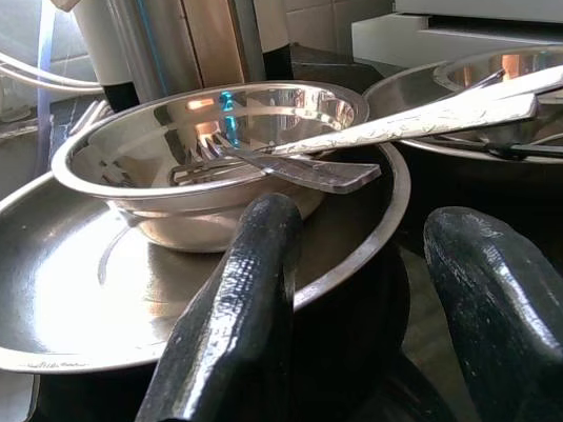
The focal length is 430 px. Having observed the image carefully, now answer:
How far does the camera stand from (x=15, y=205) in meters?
0.211

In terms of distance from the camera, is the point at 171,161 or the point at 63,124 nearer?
the point at 171,161

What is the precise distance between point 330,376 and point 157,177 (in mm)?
146

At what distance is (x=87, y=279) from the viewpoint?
0.638 ft

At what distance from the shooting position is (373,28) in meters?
0.533

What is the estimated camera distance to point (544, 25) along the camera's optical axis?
35.1 cm

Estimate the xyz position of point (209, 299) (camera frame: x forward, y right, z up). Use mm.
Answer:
(64, -11, -13)

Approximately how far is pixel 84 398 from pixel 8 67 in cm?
38.3

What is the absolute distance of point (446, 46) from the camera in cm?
43.5

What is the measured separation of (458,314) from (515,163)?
133 millimetres

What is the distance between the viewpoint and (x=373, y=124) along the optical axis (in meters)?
0.137

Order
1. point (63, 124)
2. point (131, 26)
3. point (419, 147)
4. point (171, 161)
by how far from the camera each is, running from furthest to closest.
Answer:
point (63, 124), point (131, 26), point (171, 161), point (419, 147)

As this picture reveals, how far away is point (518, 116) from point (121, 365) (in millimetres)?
117

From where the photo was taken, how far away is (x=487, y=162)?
18.6cm

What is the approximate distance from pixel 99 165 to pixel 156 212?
0.202ft

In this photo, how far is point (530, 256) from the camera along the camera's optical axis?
0.067 m

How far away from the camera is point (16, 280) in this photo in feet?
0.597

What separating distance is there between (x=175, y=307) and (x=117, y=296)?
1.14 inches

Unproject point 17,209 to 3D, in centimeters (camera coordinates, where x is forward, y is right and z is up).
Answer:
(21.0, -12.8, 0.1)

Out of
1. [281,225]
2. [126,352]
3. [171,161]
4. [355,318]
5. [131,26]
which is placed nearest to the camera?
[281,225]

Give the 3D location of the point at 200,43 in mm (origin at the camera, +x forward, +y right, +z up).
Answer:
(323, -62, 129)

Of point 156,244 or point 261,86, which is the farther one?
point 261,86

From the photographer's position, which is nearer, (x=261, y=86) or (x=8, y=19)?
(x=261, y=86)
